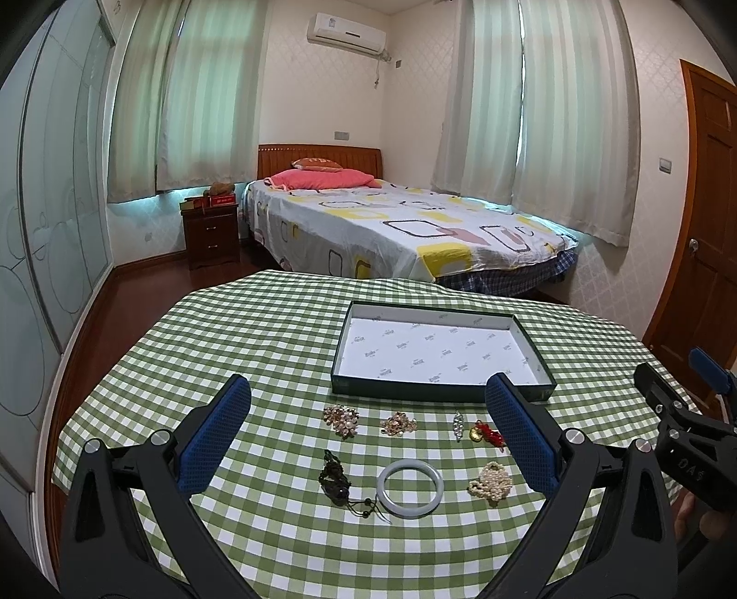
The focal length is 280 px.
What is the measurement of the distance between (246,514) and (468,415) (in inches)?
11.54

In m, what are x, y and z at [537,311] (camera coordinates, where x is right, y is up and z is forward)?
(0.410, -0.035, 0.607)

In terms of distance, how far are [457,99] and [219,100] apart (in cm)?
197.9

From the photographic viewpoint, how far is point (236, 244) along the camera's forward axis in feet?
6.79

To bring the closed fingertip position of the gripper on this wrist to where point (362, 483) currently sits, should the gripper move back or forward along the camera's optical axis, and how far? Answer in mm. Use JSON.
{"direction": "forward", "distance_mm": 118}

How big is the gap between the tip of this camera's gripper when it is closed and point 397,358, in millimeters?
320

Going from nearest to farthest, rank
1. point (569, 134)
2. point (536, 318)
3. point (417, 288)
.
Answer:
point (536, 318) → point (417, 288) → point (569, 134)

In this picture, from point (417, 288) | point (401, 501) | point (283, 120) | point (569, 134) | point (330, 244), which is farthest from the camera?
point (283, 120)

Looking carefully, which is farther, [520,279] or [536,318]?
[520,279]

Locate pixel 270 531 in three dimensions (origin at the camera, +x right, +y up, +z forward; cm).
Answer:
(-9.2, -21.8, 18.6)

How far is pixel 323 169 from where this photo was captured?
220.9cm

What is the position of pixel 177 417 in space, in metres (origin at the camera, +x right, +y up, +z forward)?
(-0.250, -0.156, 0.284)

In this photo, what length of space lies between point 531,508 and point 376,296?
1.670ft

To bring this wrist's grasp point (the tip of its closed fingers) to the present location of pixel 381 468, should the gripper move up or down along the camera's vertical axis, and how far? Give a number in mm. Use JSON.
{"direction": "down", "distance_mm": 150}

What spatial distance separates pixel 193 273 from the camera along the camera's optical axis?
187.3 centimetres

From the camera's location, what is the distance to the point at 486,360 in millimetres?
444

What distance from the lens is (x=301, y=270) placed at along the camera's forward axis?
1373mm

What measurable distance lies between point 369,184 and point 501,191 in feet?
3.73

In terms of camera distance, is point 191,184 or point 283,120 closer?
point 191,184

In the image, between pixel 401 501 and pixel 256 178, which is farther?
pixel 256 178

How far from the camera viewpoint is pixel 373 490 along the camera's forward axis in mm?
242

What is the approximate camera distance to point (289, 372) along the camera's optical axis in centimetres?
39.5

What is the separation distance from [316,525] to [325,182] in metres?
2.23

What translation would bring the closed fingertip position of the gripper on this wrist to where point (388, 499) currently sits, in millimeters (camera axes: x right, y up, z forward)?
(19, -163, 96)

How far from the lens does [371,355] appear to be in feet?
1.46

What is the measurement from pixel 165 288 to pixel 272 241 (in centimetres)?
89.2

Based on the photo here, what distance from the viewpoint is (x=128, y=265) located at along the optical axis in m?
1.81
